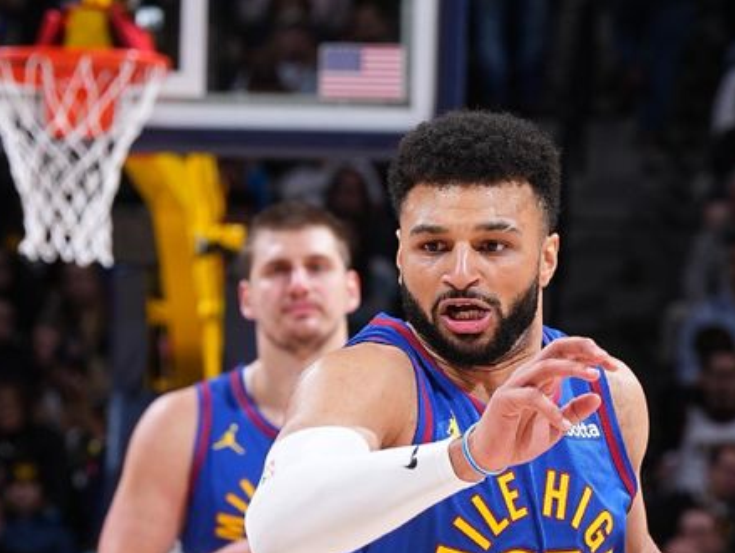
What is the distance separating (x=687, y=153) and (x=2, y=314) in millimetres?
5413

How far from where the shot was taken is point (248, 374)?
12.0 m

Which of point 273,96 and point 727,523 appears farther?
point 727,523

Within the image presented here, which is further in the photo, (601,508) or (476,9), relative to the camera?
(476,9)

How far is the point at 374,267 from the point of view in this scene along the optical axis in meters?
22.3

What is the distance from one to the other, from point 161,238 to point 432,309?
23.0ft

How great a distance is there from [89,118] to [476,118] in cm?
646

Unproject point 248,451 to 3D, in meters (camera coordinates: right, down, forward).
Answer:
(-0.31, 0.46, 11.68)

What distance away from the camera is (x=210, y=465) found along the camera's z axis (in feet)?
38.4

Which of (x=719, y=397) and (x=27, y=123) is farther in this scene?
(x=719, y=397)

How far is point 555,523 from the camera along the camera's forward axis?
7.91 metres

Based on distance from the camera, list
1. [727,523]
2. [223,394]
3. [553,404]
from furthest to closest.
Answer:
1. [727,523]
2. [223,394]
3. [553,404]

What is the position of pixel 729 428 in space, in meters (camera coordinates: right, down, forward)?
(1.83, 0.77, 22.63)

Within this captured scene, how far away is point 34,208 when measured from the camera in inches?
559

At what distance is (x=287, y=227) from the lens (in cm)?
1179

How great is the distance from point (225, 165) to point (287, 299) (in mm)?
10406

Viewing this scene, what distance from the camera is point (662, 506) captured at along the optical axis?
21448mm

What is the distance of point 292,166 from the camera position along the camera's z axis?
2457cm

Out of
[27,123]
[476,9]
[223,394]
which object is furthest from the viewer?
[476,9]

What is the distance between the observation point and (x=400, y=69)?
1470 centimetres

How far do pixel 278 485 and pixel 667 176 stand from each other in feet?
65.5

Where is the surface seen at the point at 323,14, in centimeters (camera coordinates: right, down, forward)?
(-19, -115, 1962)

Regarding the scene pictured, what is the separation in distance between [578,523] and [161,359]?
7380 millimetres
